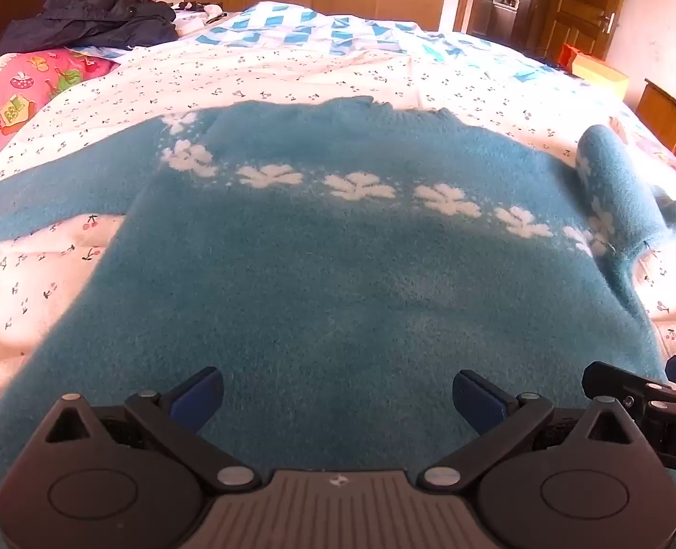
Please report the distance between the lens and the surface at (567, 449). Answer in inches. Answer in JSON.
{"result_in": 2}
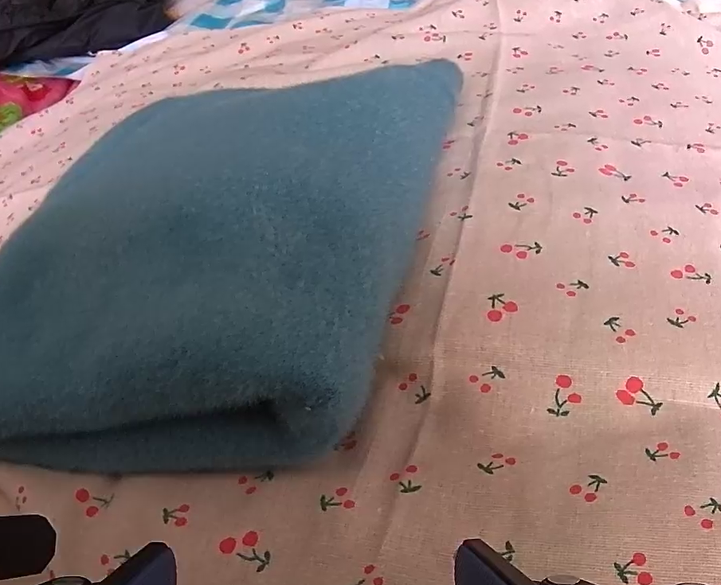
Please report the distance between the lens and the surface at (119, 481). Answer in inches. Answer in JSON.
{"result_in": 8}
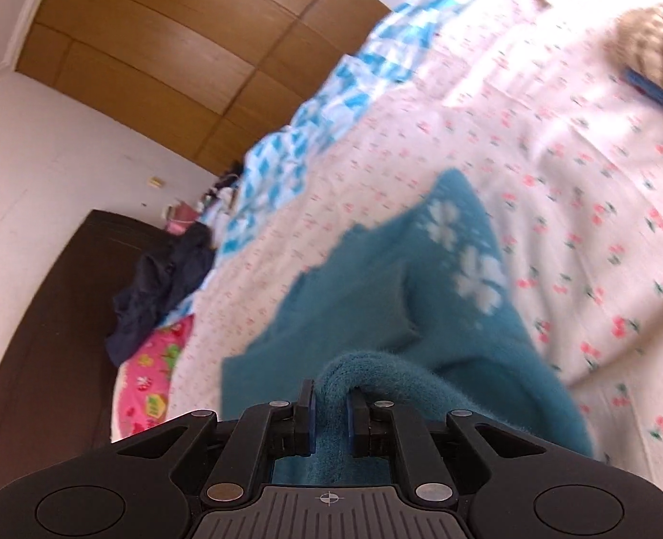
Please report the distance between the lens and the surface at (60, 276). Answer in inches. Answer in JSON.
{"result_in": 44}
